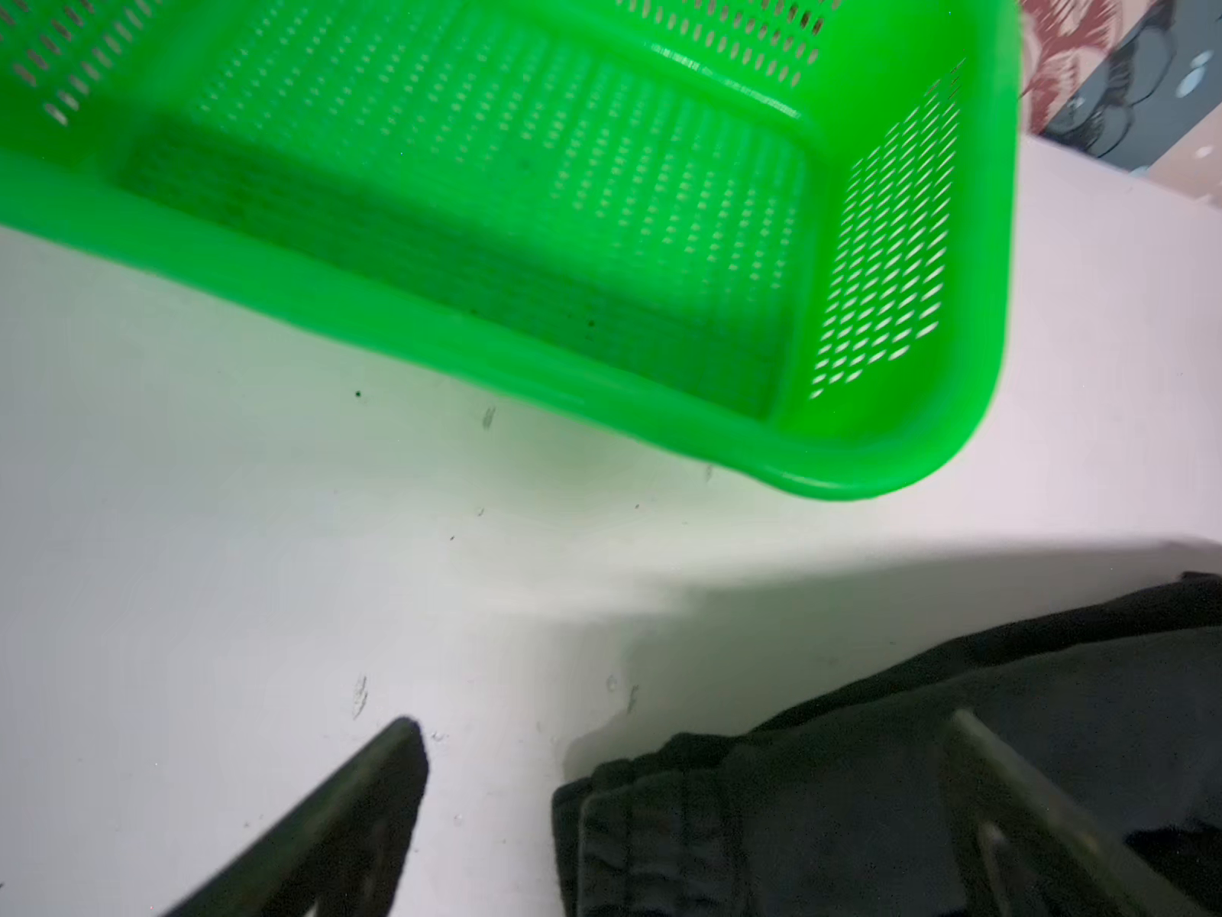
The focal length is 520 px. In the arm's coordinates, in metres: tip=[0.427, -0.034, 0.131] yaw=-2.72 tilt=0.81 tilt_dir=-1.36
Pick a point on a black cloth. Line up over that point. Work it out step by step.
Black cloth: at (1139, 714)
Going straight down, the gripper lands at: (609, 684)
Gap right in the image ≈ 0.184 m
Gap up in the image ≈ -0.009 m
Image right, in the arm's axes = (cos(yaw), sin(yaw)) = (cos(-2.72), sin(-2.72)) = (-0.912, -0.409)
Image up, in the arm's axes = (-sin(yaw), cos(yaw)) = (0.409, -0.912)
Move = gap right × image right + gap up × image up = 0.184 × (-0.912, -0.409) + (-0.009) × (0.409, -0.912) = (-0.171, -0.067) m
Goal = tip + move = (0.427, -0.034) + (-0.171, -0.067) = (0.256, -0.101) m
Distance to move = √((-0.171)² + (-0.067)²) = 0.184 m
Already lined up (within 0.02 m)? 0.184 ≥ 0.02, so no
